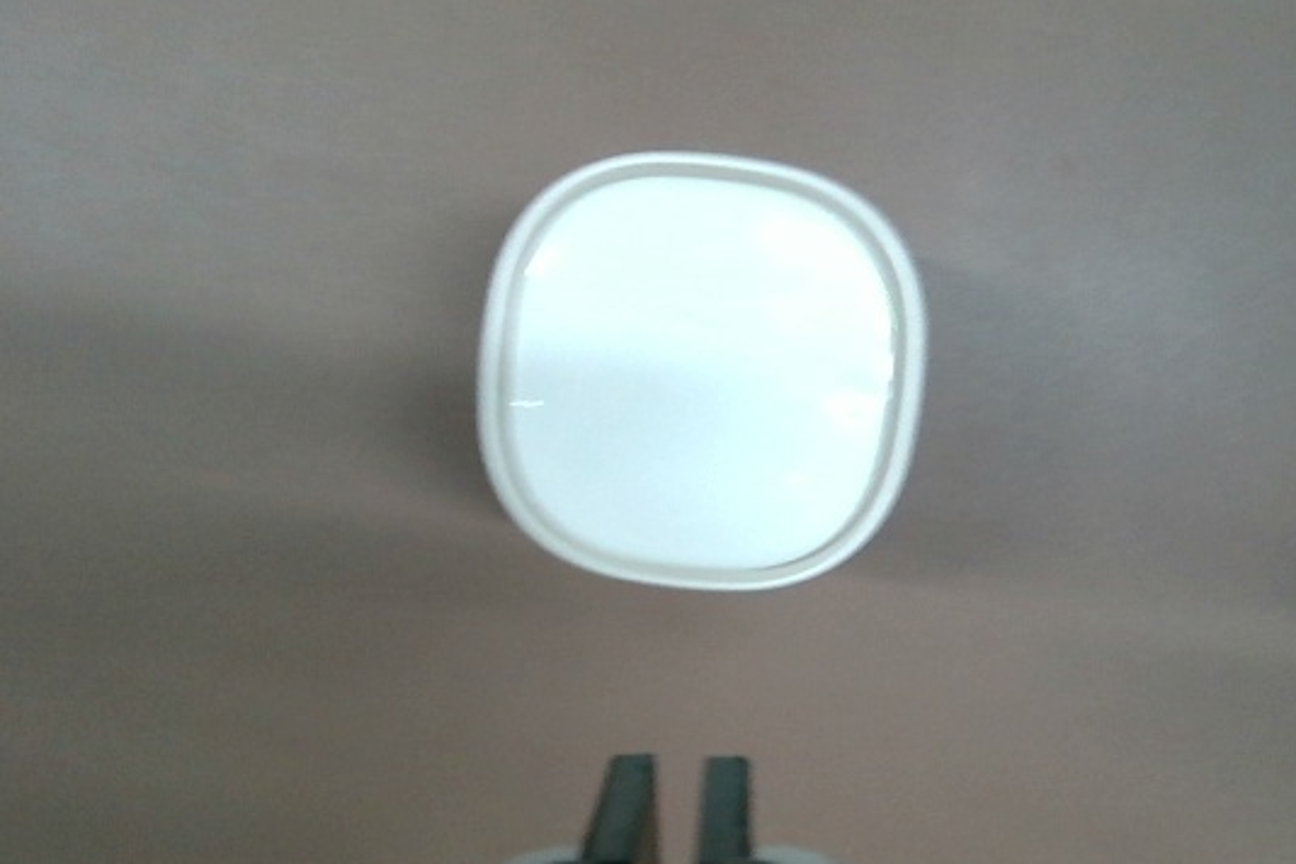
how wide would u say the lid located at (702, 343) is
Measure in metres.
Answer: 0.127 metres
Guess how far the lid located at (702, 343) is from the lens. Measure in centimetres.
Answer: 27.4 centimetres
